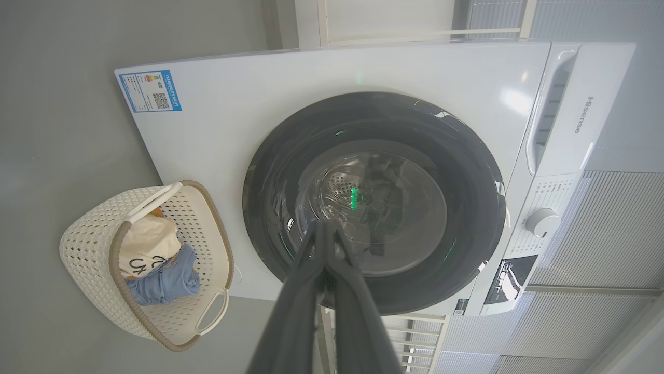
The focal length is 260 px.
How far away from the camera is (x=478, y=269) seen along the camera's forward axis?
46.5 cm

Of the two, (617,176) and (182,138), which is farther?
(617,176)

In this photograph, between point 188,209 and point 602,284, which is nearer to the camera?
point 188,209

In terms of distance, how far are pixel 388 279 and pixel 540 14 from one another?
99.8 centimetres

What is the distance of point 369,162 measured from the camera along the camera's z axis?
468 mm

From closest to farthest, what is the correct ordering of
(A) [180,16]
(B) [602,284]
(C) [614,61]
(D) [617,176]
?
(C) [614,61]
(A) [180,16]
(D) [617,176]
(B) [602,284]

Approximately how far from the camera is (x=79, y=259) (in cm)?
33.5

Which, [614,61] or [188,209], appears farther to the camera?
[188,209]

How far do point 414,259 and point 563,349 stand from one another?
2454mm

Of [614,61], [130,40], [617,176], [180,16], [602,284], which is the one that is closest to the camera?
[614,61]

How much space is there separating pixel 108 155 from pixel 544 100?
0.69 m

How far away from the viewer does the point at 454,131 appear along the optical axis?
1.163 feet

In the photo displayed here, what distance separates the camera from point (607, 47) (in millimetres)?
309

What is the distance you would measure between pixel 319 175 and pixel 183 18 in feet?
1.64

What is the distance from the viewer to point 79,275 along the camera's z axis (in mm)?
348

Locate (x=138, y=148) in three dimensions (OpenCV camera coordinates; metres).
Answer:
(-0.372, -0.065, 0.479)

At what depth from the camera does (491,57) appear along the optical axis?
33.0 cm

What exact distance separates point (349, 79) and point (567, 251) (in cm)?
184.8

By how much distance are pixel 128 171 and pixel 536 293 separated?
2239mm

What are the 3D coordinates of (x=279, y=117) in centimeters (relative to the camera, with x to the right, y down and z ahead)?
(-8.5, -10.4, 40.8)

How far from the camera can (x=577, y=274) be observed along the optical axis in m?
1.55

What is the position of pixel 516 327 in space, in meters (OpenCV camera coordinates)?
(1.367, 1.078, 1.845)

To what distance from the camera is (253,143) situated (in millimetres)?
437
